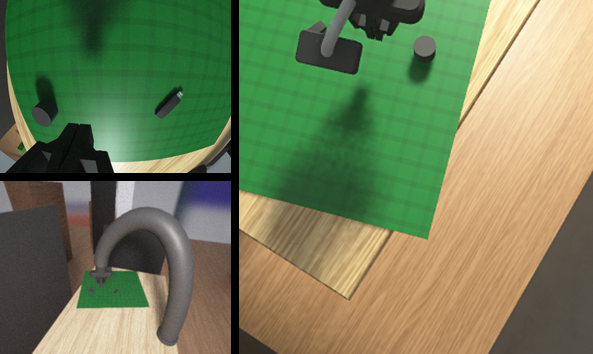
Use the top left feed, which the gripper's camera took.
Query: At what distance from the camera does the cap at (44, 112) appear (cm)? Answer in JSON.
Result: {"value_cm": 10.6}
Query: How far does point (137, 58) lie from the point of view of this shot (cm)? Answer in JSON.
Result: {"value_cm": 10.6}
Query: What is the distance between the camera and the plug at (169, 104) (cm)? Answer in JSON.
Result: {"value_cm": 11.9}
Query: Can you estimate how far point (137, 58) is from point (110, 51) (cm)? Answer in JSON.
Result: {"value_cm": 2.8}
Query: I'd like to know the distance between the cap at (44, 112) and the plug at (169, 104). Give it in cm. Answer in JSON.
Result: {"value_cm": 14.3}
Query: Looking at this photo, what's the depth of point (42, 81) (cm)? Answer in JSON.
Result: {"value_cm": 11.5}
Query: what is distance between point (42, 81) and point (217, 108)
Give it in cm. Answer in JSON.
Result: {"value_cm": 26.6}
Query: Estimate the camera's range to point (217, 108). Give it in cm. Answer in JSON.
Result: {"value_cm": 13.0}
